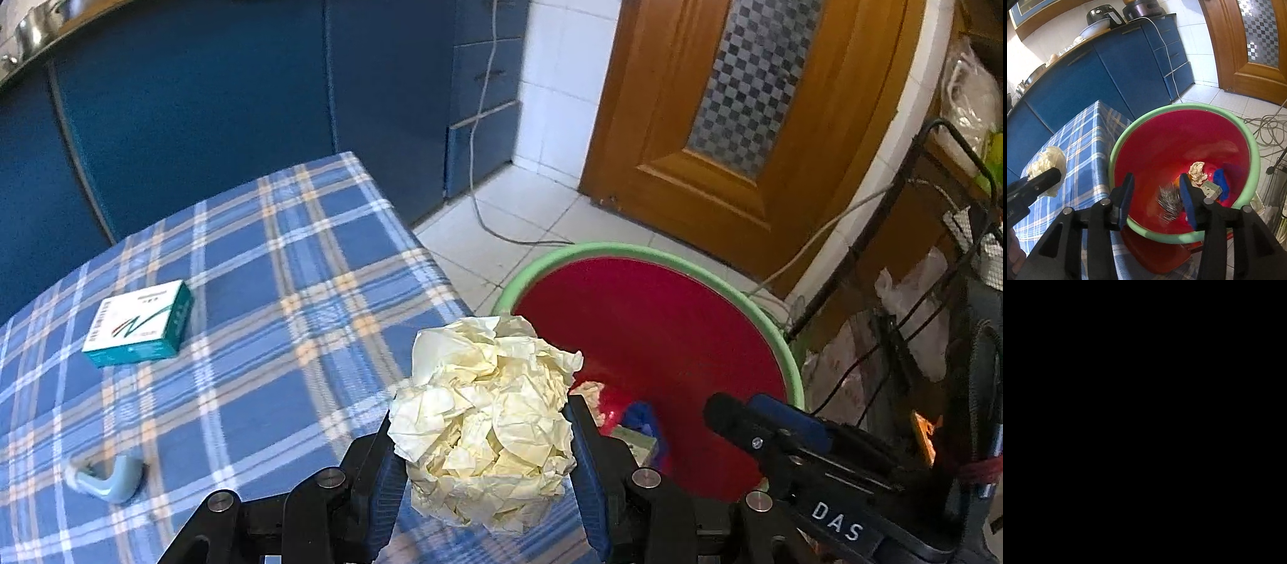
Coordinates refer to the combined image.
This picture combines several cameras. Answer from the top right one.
Query: How long would a straight line from the point at 1078,194 to the bin near 1149,150 be, in cm?
Result: about 18.6 centimeters
Query: What's the z-distance of the small box near 1212,188 from the camera, in cm?
Result: about 28.3 centimeters
Query: Please identify which of the point at 1088,146 and the bin near 1149,150 is nearest the camera.
Result: the point at 1088,146
